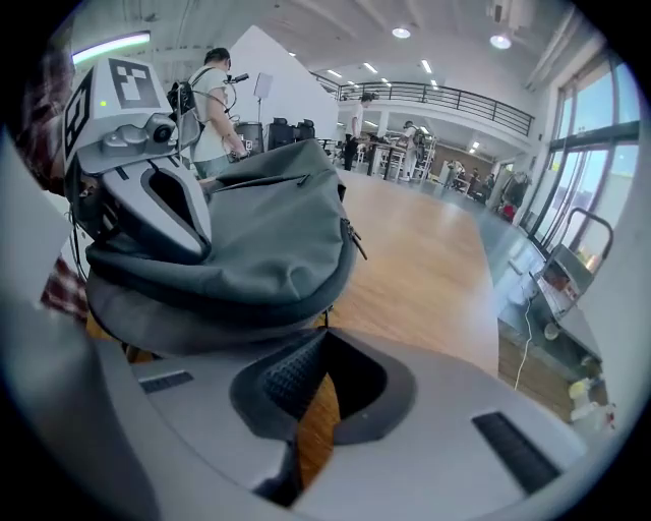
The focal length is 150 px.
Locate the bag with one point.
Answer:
(265, 225)

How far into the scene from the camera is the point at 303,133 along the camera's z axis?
2.92 m

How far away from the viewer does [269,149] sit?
281.8 centimetres

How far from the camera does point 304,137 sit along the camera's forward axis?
2.96m
